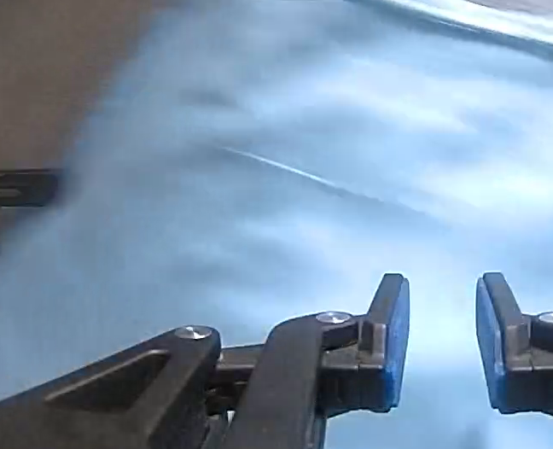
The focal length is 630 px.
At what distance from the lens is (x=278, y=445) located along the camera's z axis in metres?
0.068

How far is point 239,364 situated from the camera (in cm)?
9.1

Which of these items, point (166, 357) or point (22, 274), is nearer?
point (166, 357)

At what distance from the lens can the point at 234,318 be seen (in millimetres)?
237

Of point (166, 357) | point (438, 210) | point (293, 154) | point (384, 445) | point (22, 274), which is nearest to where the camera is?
point (166, 357)

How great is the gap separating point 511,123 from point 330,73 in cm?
8.7

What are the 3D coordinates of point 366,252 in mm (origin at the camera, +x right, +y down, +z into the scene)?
(31, 10, 219)

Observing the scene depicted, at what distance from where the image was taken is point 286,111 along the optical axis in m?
0.270

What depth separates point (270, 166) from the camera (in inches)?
10.25

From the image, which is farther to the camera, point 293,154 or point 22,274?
point 22,274

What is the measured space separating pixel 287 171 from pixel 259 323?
0.063m

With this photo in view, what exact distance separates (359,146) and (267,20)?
10.1cm

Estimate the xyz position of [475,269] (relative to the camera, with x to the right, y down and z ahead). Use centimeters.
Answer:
(6.1, 1.5, 19.2)

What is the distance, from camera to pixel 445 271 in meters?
0.199

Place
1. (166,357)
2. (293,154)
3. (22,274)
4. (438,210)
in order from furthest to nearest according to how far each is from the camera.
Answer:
(22,274)
(293,154)
(438,210)
(166,357)

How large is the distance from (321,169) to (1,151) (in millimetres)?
274

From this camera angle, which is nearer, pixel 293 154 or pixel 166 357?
pixel 166 357

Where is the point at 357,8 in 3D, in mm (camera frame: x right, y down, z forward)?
(34, -97, 276)

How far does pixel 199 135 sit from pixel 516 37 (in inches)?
5.76

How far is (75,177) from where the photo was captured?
0.337 m

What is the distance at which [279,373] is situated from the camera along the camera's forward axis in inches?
3.30

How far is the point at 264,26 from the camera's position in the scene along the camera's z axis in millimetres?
305

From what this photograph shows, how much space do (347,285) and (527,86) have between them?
9.6 cm
